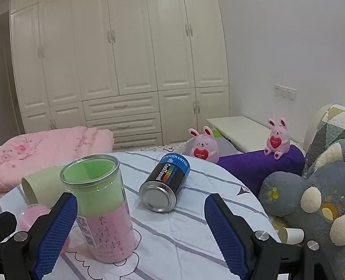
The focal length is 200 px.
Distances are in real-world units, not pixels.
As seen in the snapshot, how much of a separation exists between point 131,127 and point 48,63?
1.152 m

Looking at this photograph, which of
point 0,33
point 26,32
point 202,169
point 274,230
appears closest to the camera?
point 274,230

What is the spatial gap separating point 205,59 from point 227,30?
16.43 inches

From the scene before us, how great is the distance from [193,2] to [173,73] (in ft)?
2.760

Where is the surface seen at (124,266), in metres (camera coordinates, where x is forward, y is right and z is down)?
(0.212, -0.055, 0.161)

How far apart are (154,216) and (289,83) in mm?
1254

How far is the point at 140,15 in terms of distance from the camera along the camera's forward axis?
1729 millimetres

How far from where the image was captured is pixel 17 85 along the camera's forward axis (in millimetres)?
1690

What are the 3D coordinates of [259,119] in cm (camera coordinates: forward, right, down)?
(159.0, 74.4, -17.0)

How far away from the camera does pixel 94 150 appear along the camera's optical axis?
1.212 meters

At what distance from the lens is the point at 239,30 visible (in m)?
1.603

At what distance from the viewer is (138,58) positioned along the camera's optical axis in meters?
1.868

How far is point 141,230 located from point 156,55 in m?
1.891

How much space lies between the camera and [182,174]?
1.159 ft

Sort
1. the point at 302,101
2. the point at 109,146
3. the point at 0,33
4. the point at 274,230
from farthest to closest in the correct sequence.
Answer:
the point at 0,33, the point at 109,146, the point at 302,101, the point at 274,230

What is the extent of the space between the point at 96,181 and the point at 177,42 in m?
1.993

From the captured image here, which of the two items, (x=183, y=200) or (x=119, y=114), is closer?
(x=183, y=200)

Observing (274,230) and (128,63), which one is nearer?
(274,230)

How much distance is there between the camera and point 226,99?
215.1cm

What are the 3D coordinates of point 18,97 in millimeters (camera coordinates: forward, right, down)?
(1735, -1706, -511)

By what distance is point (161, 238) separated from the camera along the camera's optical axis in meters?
0.262

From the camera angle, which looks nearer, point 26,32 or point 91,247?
point 91,247

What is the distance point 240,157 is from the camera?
0.789 m
